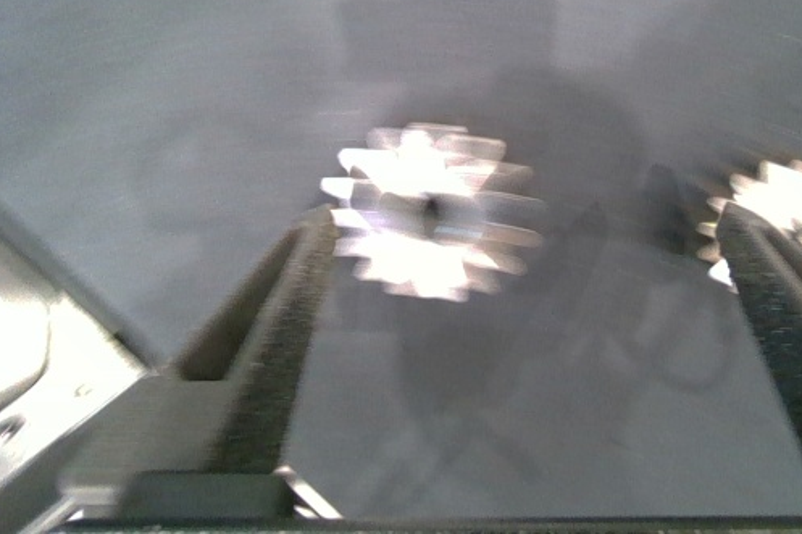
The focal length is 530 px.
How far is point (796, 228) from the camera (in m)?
0.146
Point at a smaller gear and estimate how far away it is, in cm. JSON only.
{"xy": [423, 213], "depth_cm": 14.4}
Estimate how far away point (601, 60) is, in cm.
15.1
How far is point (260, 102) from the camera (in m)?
0.157
